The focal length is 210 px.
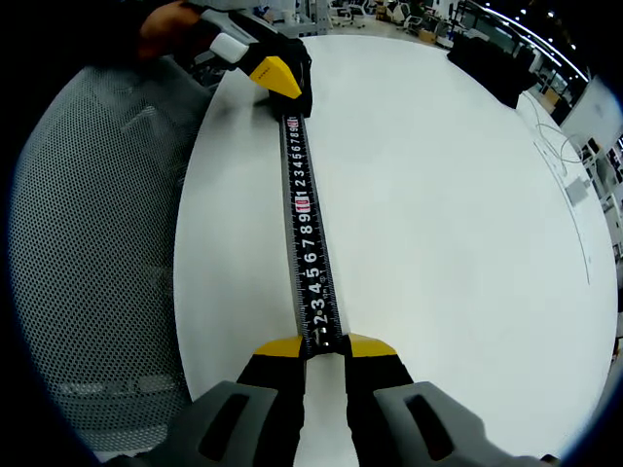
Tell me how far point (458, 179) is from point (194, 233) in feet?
0.845

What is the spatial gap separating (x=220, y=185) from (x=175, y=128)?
134 millimetres

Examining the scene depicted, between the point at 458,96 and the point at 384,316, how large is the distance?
376 mm

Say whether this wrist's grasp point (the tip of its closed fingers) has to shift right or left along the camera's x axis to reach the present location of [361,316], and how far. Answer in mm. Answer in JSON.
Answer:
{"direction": "right", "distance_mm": 25}

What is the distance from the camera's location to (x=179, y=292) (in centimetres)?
14.0

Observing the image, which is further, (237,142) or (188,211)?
(237,142)

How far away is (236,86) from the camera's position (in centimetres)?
24.4

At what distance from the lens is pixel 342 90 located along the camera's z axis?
0.725 feet

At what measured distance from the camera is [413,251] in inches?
5.76

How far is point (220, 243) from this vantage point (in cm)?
15.3

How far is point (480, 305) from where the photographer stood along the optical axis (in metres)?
0.128

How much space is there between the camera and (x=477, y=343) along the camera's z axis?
11.7 cm

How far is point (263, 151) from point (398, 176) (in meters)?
0.130

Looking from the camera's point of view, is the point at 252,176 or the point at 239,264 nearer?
the point at 239,264

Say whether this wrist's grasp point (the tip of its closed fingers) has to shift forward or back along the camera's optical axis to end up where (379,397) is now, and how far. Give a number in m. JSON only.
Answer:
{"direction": "back", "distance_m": 0.073}

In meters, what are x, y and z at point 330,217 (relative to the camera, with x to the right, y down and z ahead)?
(0.008, -0.017, 0.158)

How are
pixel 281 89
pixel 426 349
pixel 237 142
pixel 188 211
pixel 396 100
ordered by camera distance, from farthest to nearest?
pixel 396 100
pixel 237 142
pixel 188 211
pixel 281 89
pixel 426 349

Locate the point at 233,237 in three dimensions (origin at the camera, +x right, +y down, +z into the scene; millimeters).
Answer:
(-69, -2, 155)

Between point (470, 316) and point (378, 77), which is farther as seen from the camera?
point (378, 77)

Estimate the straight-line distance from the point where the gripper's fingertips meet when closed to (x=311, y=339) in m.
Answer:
0.016

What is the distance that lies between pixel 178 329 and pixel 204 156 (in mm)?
176

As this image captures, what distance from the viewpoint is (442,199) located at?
0.161 metres

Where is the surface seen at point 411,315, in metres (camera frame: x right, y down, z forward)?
(0.065, 0.054, 0.131)

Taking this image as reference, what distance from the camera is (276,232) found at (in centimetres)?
15.5

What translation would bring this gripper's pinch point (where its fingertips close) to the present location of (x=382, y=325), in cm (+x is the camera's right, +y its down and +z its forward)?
(3.9, -0.3, 0.4)

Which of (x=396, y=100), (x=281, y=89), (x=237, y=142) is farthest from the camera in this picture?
(x=396, y=100)

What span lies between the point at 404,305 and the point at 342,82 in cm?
29.0
